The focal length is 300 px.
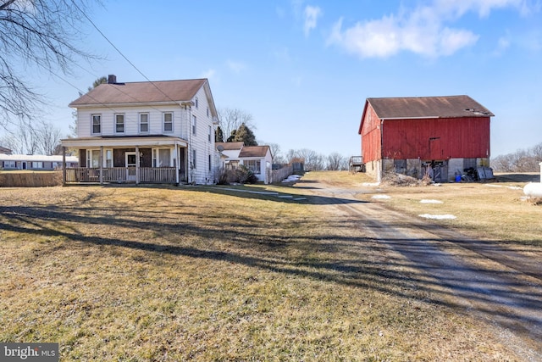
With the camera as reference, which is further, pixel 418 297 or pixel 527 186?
pixel 527 186

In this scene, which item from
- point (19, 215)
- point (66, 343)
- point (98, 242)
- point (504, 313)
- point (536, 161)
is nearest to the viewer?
point (66, 343)

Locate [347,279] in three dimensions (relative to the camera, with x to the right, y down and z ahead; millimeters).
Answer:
(1137, 1457, 4402)

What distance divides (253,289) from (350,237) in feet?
11.8

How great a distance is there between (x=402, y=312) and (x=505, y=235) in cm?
543

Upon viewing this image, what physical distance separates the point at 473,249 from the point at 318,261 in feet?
10.9

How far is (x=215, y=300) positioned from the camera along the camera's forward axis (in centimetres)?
367

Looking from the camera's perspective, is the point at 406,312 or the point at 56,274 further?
the point at 56,274

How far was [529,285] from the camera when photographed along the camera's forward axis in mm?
4168

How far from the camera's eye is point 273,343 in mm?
2809

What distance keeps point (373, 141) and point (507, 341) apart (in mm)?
32222

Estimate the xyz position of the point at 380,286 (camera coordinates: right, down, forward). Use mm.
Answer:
(1533, 1468, 4148)

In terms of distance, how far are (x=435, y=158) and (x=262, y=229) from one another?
27.8m

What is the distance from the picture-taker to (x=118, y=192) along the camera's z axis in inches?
499

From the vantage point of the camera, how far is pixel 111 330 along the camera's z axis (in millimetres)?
3029

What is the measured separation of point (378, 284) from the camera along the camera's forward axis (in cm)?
421

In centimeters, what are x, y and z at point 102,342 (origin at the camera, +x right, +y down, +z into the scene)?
(-160, 154, 283)

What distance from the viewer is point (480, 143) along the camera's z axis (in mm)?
29500

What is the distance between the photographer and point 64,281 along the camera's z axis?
4.14 metres

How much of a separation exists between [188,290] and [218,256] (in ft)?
4.60

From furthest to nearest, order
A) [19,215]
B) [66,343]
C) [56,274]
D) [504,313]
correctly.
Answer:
[19,215] → [56,274] → [504,313] → [66,343]

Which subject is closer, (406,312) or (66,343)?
(66,343)

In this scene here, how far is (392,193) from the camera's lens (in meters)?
19.6
